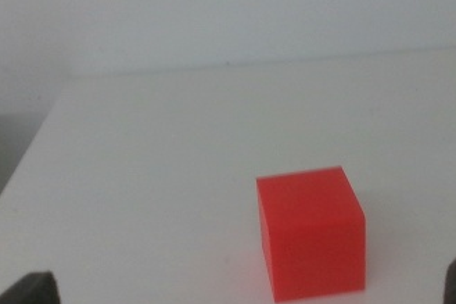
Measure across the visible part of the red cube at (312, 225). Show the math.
Actual size ≈ 7.1 cm
Edges: (305, 170), (322, 296)
Apparent size = √((322 − 305)² + (296 − 170)²) = 127 px
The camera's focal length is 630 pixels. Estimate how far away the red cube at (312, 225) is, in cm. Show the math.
Depth = focal length × actual size ÷ apparent size = 630 × 7.1 ÷ 127 = 35.2 cm
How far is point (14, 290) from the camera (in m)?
0.106
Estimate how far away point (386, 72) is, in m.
0.604
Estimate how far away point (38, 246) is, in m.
0.420
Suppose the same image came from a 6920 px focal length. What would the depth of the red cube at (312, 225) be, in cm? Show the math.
Depth = focal length × actual size ÷ apparent size = 6920 × 7.1 ÷ 127 = 386.9 cm
